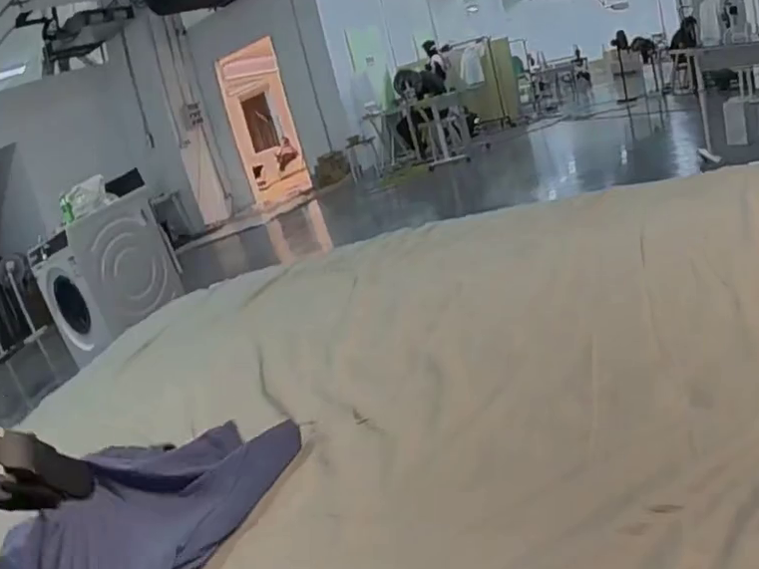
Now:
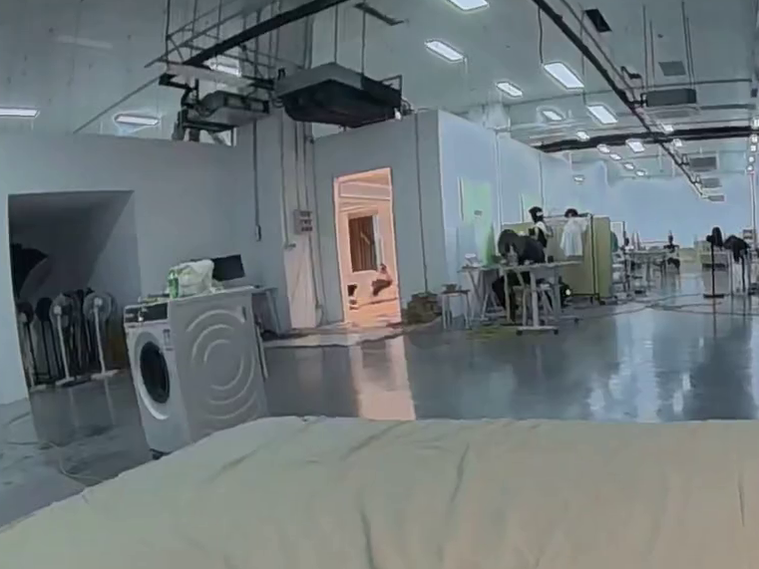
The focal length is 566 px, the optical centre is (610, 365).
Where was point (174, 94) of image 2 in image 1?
[33, 31]
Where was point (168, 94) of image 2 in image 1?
[27, 34]
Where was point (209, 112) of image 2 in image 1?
[73, 36]
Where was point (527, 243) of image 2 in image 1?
[424, 78]
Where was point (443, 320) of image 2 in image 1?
[353, 175]
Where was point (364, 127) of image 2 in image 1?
[235, 2]
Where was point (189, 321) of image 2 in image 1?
[90, 240]
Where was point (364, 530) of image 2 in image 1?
[259, 359]
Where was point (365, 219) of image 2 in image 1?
[257, 98]
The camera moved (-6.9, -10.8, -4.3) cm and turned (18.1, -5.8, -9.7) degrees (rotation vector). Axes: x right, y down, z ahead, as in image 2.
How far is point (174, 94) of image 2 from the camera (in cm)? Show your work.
Same point in image 1: (33, 31)
Lens distortion: too large to triangulate
Depth ≈ 576.8 cm
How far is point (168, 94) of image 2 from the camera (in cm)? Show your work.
Same point in image 1: (27, 34)
Lens distortion: too large to triangulate
Depth ≈ 576.9 cm
